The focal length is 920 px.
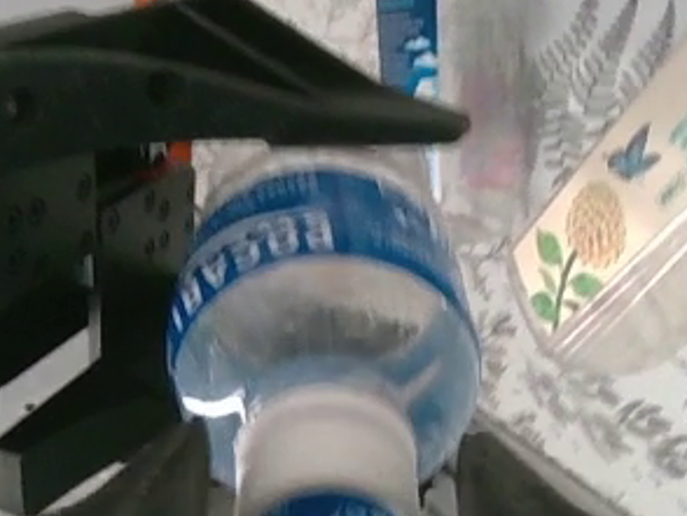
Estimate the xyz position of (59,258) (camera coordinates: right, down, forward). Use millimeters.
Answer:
(-69, 0, 224)

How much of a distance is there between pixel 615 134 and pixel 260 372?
170mm

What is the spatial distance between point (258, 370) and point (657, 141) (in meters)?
0.161

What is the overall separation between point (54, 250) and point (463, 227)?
0.267 m

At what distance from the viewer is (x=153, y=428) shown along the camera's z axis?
9.28 inches

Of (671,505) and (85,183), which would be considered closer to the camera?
(85,183)

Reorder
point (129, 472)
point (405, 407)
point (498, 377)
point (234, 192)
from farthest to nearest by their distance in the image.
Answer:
1. point (498, 377)
2. point (234, 192)
3. point (405, 407)
4. point (129, 472)

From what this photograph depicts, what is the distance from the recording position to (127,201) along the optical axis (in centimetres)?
24.6

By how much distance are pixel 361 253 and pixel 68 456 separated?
98mm

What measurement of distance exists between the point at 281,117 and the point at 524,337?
0.246m

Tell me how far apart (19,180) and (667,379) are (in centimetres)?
25.8

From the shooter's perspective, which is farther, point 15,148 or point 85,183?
point 85,183

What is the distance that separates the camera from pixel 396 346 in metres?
0.165

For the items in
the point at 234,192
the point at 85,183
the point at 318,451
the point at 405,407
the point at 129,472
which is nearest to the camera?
the point at 129,472

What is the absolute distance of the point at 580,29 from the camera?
14.77 inches

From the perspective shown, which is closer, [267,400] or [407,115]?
[267,400]

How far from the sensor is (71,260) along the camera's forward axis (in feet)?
0.747

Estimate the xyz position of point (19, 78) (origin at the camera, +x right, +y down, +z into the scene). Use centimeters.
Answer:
(-6.1, -3.4, 17.6)

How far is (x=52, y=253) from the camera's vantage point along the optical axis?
8.67 inches

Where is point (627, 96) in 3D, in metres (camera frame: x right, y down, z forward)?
(0.109, -0.061, 0.358)

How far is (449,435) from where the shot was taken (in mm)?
181

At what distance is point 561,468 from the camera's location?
41.7 centimetres

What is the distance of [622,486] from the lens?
0.383 metres
